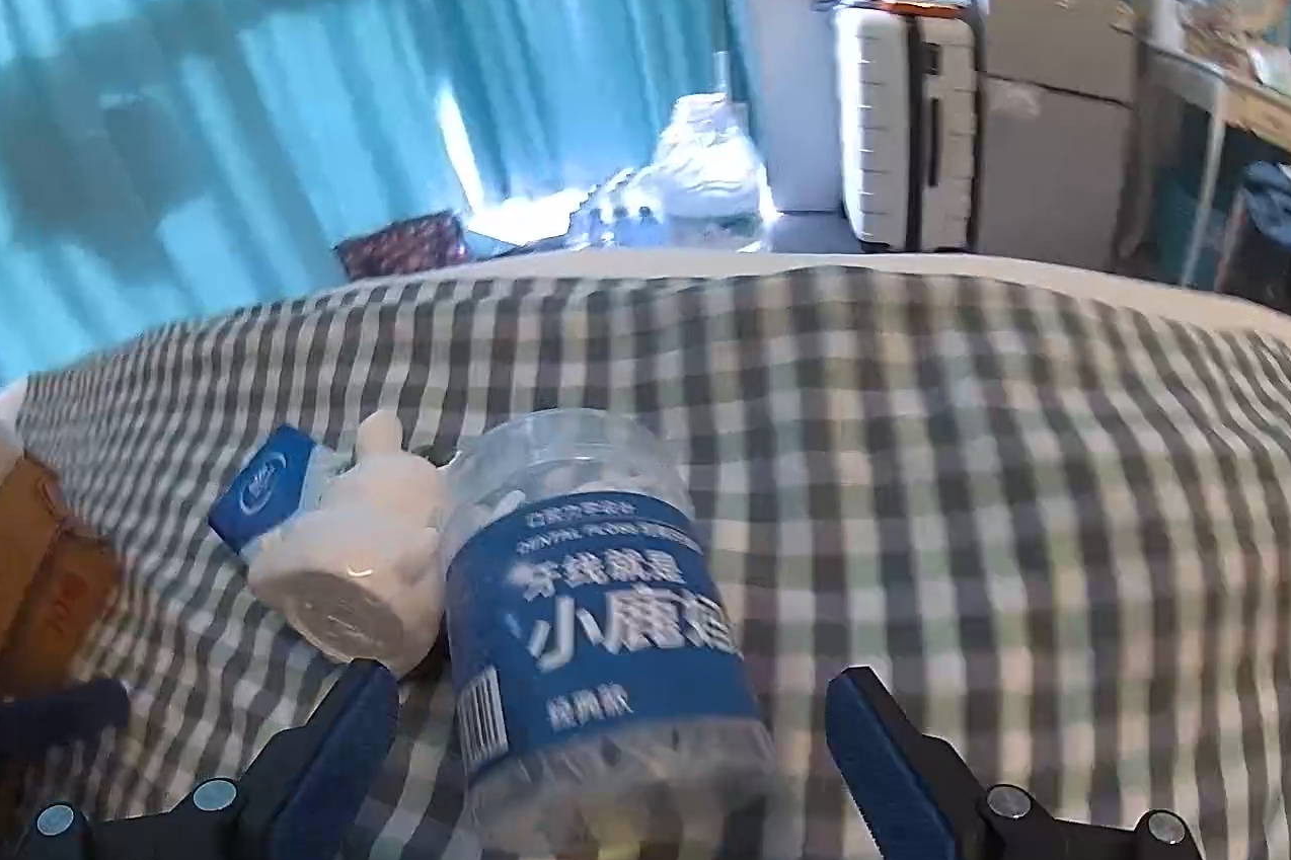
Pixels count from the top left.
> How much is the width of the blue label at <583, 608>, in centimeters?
5.4
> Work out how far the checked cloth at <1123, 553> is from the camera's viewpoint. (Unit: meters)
0.122
